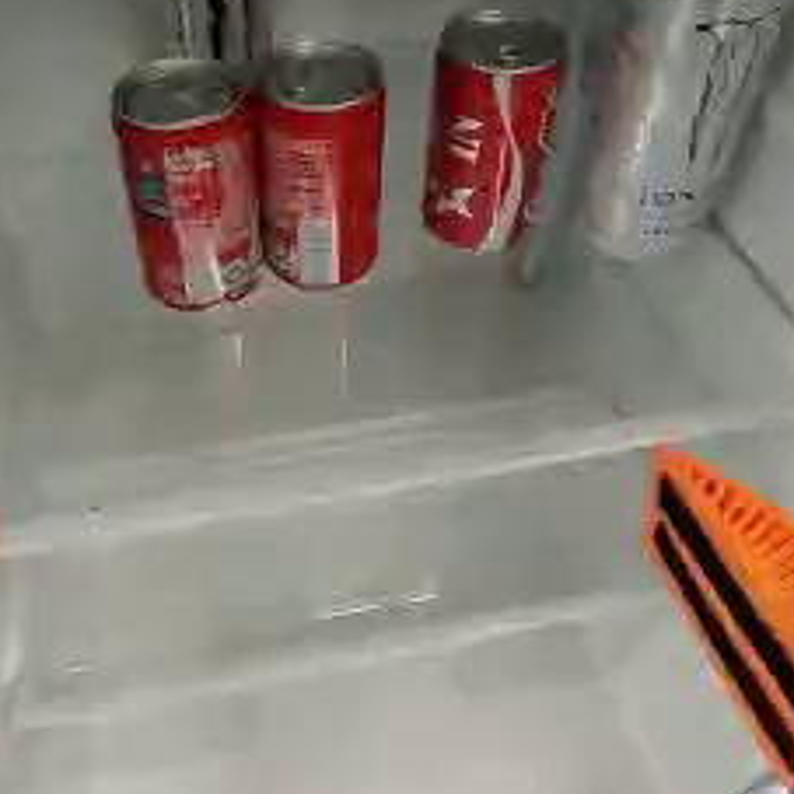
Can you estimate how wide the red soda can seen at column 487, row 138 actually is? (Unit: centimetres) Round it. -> 5 centimetres
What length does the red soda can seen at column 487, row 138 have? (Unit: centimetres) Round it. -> 11 centimetres
